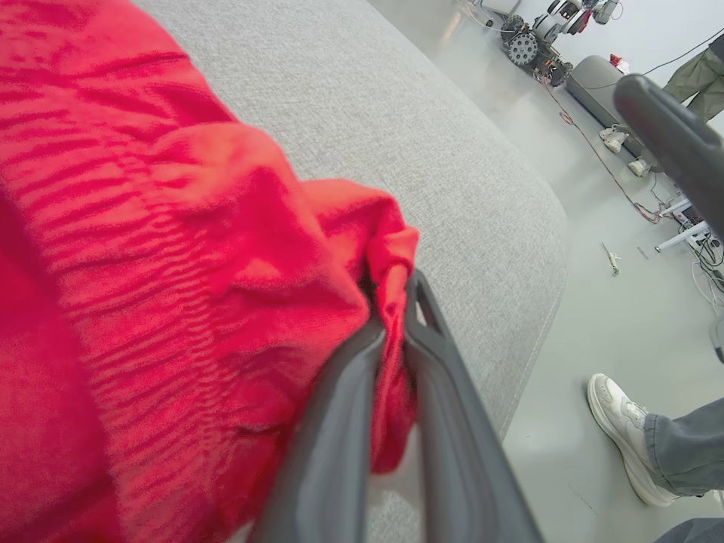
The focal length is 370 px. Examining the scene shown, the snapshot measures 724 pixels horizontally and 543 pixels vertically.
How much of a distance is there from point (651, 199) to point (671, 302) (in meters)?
1.048

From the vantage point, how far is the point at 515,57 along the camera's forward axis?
7.905 ft

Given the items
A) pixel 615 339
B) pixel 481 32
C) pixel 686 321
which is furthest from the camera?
pixel 481 32

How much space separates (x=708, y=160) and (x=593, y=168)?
238.3 cm

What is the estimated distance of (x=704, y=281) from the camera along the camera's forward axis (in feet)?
6.214

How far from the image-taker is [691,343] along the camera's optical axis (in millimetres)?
1409

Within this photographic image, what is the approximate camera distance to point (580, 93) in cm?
261.3

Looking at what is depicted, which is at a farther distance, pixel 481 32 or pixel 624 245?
pixel 481 32

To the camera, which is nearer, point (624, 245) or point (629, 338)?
point (629, 338)

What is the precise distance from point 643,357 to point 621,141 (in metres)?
1.845

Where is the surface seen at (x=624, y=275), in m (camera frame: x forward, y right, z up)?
(1.454, 1.083, -0.018)

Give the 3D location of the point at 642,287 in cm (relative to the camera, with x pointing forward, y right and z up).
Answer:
(147.0, 117.5, -6.9)

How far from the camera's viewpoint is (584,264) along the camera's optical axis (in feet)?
4.435

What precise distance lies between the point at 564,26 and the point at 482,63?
30.35 inches

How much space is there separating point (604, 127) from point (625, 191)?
81.8 centimetres

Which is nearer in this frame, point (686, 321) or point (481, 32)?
point (686, 321)

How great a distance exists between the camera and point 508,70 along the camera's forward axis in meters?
2.311

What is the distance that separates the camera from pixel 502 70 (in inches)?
88.73

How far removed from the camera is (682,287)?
169.9 centimetres

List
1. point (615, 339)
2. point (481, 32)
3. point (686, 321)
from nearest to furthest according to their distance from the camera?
point (615, 339), point (686, 321), point (481, 32)

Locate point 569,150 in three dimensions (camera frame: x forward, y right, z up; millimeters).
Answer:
(2035, 1200, 699)

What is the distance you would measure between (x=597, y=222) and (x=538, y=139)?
0.563 meters

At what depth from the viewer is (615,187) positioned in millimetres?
2050
